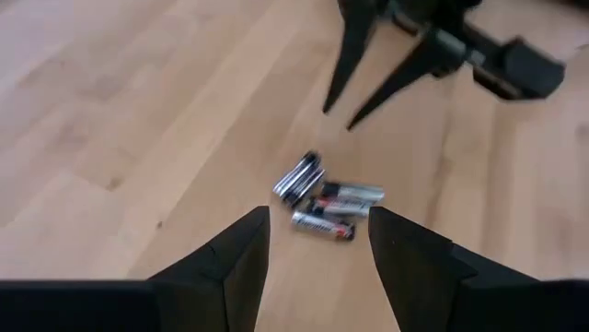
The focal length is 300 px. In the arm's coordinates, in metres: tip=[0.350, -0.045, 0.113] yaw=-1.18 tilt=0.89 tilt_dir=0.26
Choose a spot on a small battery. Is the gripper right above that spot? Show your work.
Small battery: pixel (332, 206)
Going straight down, the gripper lands at: (285, 281)
Error right in the image ≈ 0.036 m
Error up in the image ≈ 0.056 m
Image right, in the arm's axes = (cos(yaw), sin(yaw)) = (cos(-1.18), sin(-1.18)) = (0.381, -0.925)
Image up, in the arm's axes = (-sin(yaw), cos(yaw)) = (0.925, 0.381)
Move = error right × image right + error up × image up = 0.036 × (0.381, -0.925) + 0.056 × (0.925, 0.381) = (0.066, -0.012) m
New position = tip + move = (0.350, -0.045) + (0.066, -0.012) = (0.416, -0.057) m
Length of the move = √(0.066² + (-0.012)²) = 0.067 m
Lined up (within 0.02 m)? 0.067 ≥ 0.02, so no
